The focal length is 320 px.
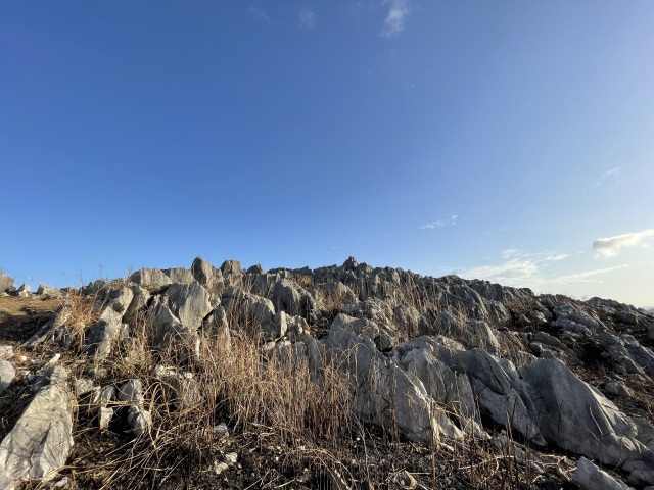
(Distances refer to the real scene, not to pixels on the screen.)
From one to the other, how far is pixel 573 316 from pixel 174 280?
624 inches

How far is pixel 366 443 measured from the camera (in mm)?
4078

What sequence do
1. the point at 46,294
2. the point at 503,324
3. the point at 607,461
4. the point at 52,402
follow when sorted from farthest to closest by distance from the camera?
the point at 503,324 > the point at 46,294 > the point at 607,461 > the point at 52,402

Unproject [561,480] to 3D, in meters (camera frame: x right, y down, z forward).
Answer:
(2.73, 2.74, 3.75)

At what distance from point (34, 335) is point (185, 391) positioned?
10.7ft

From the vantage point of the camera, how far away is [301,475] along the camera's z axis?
3.38 meters

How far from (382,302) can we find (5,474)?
30.8 ft

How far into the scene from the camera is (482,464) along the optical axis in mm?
3543

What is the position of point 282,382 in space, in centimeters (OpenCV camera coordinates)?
(-64, 197, 462)

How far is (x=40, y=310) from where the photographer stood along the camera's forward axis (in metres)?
7.00

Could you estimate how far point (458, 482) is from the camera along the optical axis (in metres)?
3.42

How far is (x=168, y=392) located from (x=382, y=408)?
3000 mm

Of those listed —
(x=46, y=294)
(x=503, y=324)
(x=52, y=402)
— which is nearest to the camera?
(x=52, y=402)

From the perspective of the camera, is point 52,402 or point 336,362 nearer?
point 52,402

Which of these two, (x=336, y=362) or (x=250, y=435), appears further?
(x=336, y=362)

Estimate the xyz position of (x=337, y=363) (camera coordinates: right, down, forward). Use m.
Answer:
(0.19, 2.11, 5.69)

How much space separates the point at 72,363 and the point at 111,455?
1.92 meters

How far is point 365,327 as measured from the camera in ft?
24.1

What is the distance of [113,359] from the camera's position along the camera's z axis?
4.95m

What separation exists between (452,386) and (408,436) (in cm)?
148

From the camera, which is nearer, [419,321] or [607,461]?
[607,461]

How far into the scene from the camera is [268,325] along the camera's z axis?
7.51 m

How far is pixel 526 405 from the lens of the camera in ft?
18.0
